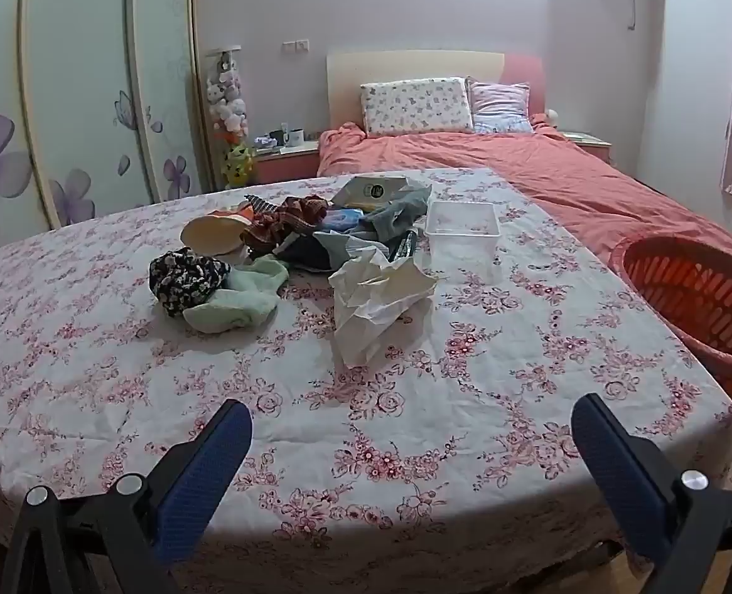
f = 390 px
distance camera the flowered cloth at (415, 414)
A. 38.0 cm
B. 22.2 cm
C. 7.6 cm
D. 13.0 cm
B
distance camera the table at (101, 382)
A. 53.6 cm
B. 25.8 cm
B
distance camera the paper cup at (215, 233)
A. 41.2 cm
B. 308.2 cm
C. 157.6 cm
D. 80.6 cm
A
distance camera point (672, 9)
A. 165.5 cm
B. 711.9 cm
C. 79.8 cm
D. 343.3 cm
A
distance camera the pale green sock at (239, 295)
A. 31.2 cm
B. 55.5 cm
A
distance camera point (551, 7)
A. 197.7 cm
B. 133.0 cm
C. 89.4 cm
A
